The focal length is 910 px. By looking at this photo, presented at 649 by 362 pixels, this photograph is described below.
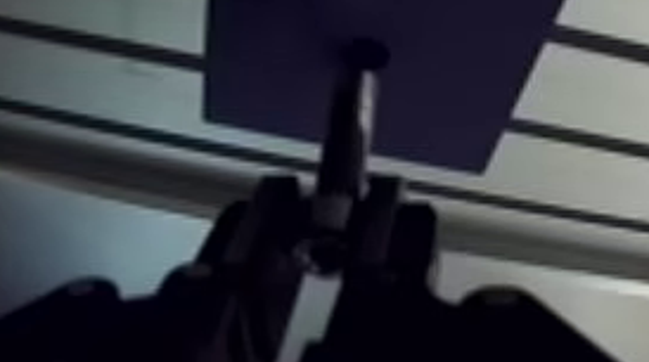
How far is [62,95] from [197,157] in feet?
0.20

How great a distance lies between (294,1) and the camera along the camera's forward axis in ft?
0.63

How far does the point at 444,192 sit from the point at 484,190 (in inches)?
0.71

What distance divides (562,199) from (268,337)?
23.2cm

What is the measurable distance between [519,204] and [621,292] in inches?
2.74

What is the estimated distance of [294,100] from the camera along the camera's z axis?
0.717 feet

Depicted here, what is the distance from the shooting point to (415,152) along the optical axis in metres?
0.23

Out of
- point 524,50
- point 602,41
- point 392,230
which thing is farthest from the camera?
point 602,41

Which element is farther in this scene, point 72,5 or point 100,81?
point 100,81

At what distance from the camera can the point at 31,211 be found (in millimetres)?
403

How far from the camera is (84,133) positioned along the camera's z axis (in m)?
0.37

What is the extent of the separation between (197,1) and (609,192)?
0.582ft

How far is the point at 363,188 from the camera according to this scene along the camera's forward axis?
0.18 metres

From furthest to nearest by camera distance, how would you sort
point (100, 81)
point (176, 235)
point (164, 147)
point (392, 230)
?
1. point (176, 235)
2. point (164, 147)
3. point (100, 81)
4. point (392, 230)

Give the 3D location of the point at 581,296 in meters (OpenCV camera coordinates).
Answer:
(0.117, 0.054, 0.403)

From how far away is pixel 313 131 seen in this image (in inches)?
8.94

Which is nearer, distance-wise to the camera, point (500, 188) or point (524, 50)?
point (524, 50)

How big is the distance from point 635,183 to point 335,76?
0.18m

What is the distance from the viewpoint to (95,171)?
0.38 meters

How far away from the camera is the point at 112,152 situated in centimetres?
37.8

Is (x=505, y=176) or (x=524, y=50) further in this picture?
(x=505, y=176)

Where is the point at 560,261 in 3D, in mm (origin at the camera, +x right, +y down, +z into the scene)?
(102, 36, 386)

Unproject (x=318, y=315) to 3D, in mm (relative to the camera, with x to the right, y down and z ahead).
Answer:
(-4, 66, 445)
